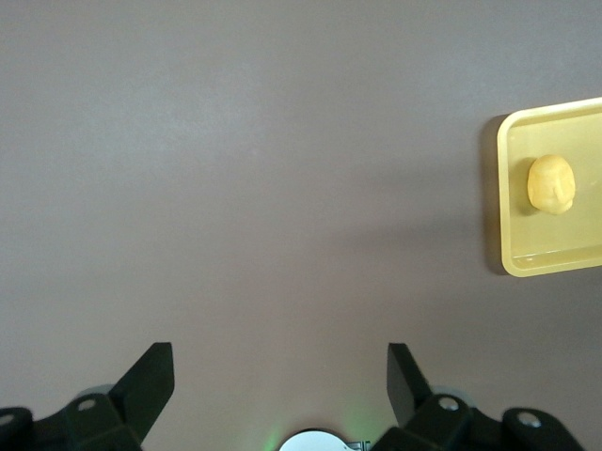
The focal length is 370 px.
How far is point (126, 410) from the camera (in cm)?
11.3
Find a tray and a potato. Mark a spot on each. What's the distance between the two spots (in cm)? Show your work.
Tray: at (499, 208), depth ≈ 56.8 cm
Potato: at (551, 183), depth ≈ 52.2 cm
Offset across the image ≈ 6.0 cm
Depth offset = 56.8 − 52.2 = 4.6 cm
Distance = √(offset across the image² + depth offset²) = √(6.0² + 4.6²) = 7.6 cm
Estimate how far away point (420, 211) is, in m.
0.589
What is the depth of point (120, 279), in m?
0.628
